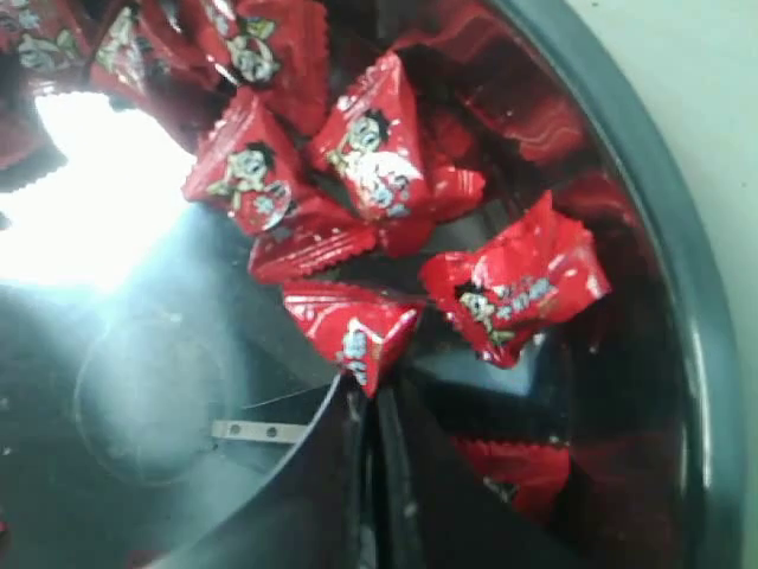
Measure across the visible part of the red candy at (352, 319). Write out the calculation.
Physical size ≈ 2.4 cm
Edge pixels: (298, 282), (401, 353)
Size in pixels = sqrt((401 - 298)^2 + (353 - 282)^2) = 125 px
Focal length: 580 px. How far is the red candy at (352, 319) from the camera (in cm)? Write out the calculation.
Distance = focal length * physical size / size in pixels = 580 * 2.4 / 125 = 11.1 cm
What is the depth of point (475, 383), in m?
0.132
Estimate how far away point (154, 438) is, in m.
0.138
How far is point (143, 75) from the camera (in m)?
0.122
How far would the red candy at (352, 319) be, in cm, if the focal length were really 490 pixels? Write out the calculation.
Distance = focal length * physical size / size in pixels = 490 * 2.4 / 125 = 9.4 cm
